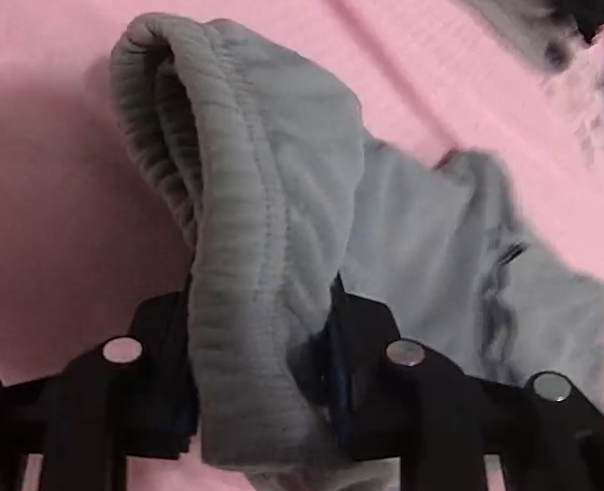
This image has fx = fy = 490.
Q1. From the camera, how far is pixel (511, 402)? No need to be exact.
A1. Approximately 8 cm

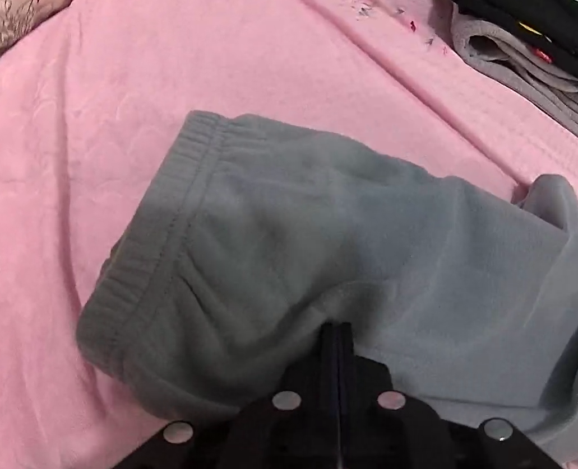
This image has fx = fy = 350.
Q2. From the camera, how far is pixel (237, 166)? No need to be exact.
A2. Approximately 12 cm

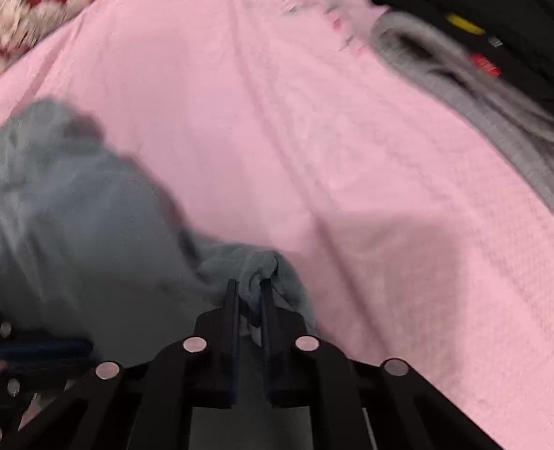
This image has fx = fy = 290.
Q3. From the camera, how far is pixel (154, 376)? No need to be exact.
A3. Approximately 6 cm

